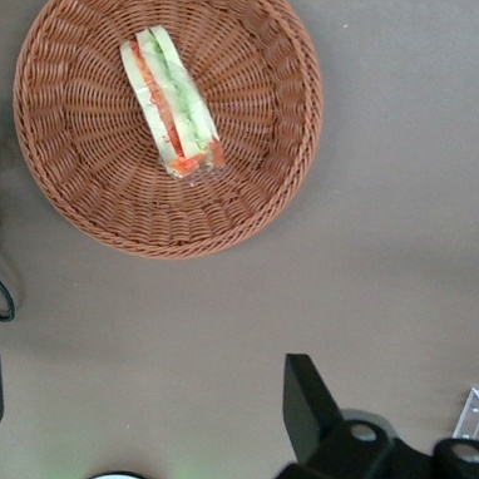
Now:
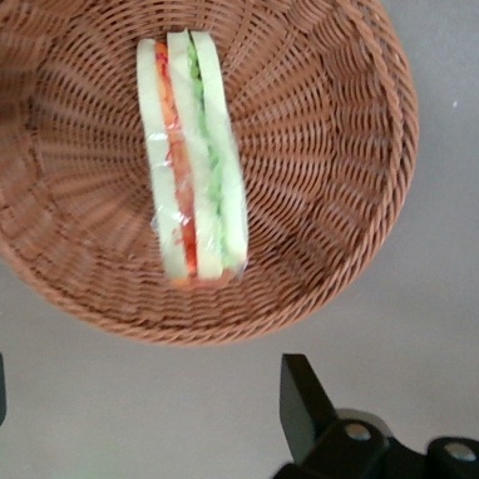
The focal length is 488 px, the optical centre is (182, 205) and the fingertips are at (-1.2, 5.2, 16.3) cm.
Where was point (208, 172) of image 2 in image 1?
[177, 98]
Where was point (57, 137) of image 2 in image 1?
[86, 129]
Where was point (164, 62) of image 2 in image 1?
[137, 49]
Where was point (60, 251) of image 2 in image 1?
[109, 210]
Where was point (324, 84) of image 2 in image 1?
[248, 38]
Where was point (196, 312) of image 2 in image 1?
[213, 227]
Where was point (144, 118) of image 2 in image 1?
[133, 84]
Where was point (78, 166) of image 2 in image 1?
[105, 145]
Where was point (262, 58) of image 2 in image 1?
[202, 33]
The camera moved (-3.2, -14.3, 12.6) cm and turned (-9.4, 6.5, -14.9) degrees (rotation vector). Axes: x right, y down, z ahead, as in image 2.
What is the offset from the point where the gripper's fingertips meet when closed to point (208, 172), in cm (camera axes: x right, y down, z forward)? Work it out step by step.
Match in image 1: (177, 98)
Lens distortion: small
Corrected for the turn = (177, 98) rotated by (9.4, -6.5, 14.9) degrees = (160, 5)
Parallax in y = 5 - 172 = -167 px
Pixels from centre = 5 - 205 = -200 px
Depth = (focal length * move down - pixels from centre * move ahead) / parallax = (488 * (-14.3) - (-200) * 12.6) / (-167) = (-6978.4 - (-2520)) / (-167) = -4458.4 / (-167) = 26.7 cm
Right of the camera = (x - centre x) * depth / focal length = (208 - 182) * 26.7 / 488 = 1.4 cm
Down from the camera = (y - centre y) * depth / focal length = (172 - 205) * 26.7 / 488 = -1.8 cm
From the fingertips = (right, down, depth) - fingertips = (1.4, -1.8, 26.7) - (-1.2, 5.2, 16.3) = (2.6, -7.0, 10.4) cm
Between the fingers? no
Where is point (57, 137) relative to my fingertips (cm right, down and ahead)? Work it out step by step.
Match in image 1: (86, 129)
Lens distortion: small
Corrected for the turn = (86, 129) rotated by (9.4, -6.5, 14.9) degrees = (57, 10)
Parallax in y = 10 - 137 = -127 px
Pixels from centre = 10 - 205 = -195 px
Depth = (focal length * move down - pixels from centre * move ahead) / parallax = (488 * (-14.3) - (-195) * 12.6) / (-127) = (-6978.4 - (-2457)) / (-127) = -4521.4 / (-127) = 35.6 cm
Right of the camera = (x - centre x) * depth / focal length = (57 - 182) * 35.6 / 488 = -9.1 cm
Down from the camera = (y - centre y) * depth / focal length = (137 - 205) * 35.6 / 488 = -5.0 cm
From the fingertips = (right, down, depth) - fingertips = (-9.1, -5.0, 35.6) - (-1.2, 5.2, 16.3) = (-7.9, -10.2, 19.3) cm
Between the fingers? no
